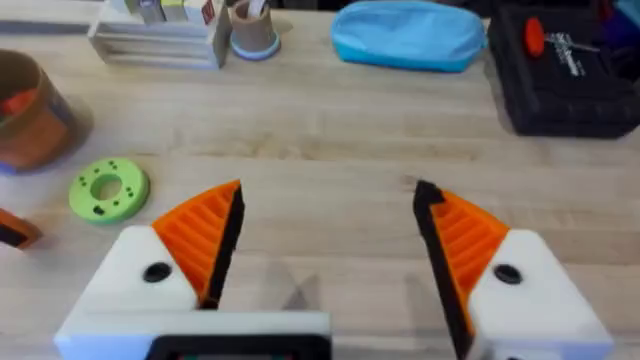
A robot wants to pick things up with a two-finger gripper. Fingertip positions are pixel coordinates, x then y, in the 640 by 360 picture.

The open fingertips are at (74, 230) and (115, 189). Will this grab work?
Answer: Yes

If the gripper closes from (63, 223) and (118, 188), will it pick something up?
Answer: Yes

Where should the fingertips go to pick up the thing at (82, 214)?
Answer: [[71, 225], [114, 188]]

